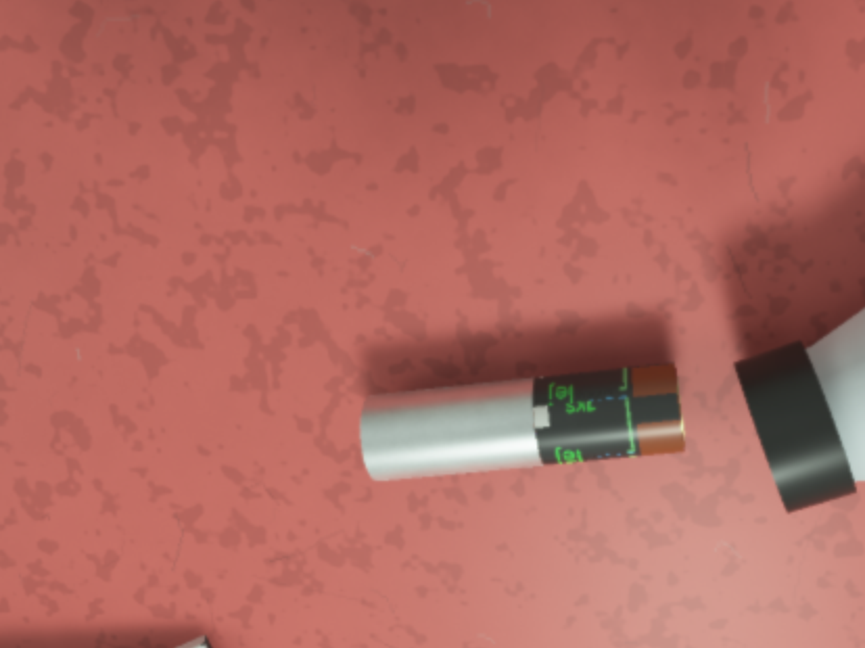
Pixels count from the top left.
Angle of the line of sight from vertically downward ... 20 degrees
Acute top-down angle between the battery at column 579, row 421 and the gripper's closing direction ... 9 degrees
